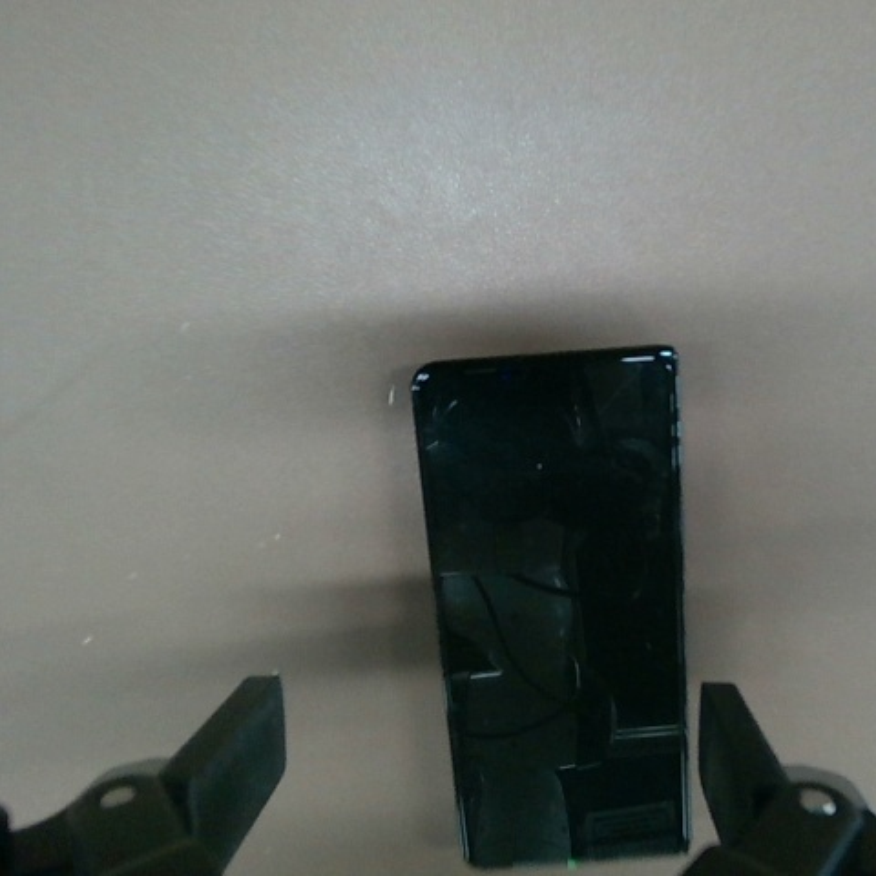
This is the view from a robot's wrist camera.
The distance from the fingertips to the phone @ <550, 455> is 6 cm.
